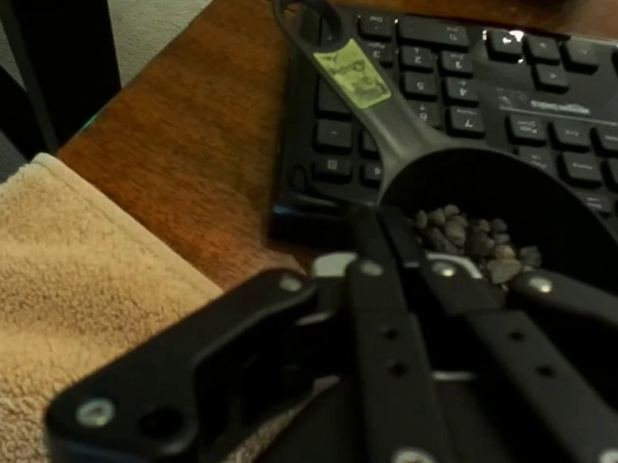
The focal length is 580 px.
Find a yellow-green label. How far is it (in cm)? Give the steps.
Location: (343, 63)
Endpoints: (336, 51), (378, 102)
Span in pixels = √((378 − 336)² + (102 − 51)²) = 66 px
Actual span ≈ 2.2 cm
Depth = focal length × actual span ÷ span in pixels = 580 × 2.2 ÷ 66 = 19.3 cm
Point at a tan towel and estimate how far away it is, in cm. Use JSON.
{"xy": [47, 286], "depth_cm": 20.5}
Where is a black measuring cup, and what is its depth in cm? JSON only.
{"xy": [442, 171], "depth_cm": 18.3}
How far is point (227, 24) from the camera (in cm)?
29.9
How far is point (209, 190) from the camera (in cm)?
24.1
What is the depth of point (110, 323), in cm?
20.2
